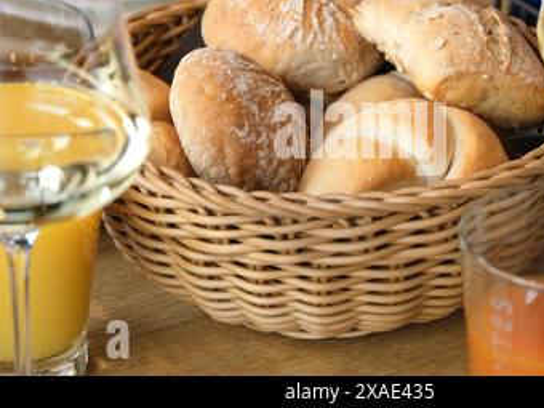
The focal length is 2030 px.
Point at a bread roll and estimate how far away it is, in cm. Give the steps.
Pixel: (402, 149)
Edge pixels: (308, 165), (495, 135)
Size in the image = sqrt((495 - 308)^2 + (165 - 135)^2) = 189 px
True size: about 8.7 cm
Depth = focal length * true size / size in the image = 2030 * 8.7 / 189 = 93.4 cm
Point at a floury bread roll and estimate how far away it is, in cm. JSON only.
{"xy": [460, 53], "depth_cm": 97.0}
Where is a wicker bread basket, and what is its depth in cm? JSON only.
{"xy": [316, 236], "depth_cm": 87.9}
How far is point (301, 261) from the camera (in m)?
0.887
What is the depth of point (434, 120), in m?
0.941
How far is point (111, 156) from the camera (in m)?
0.803
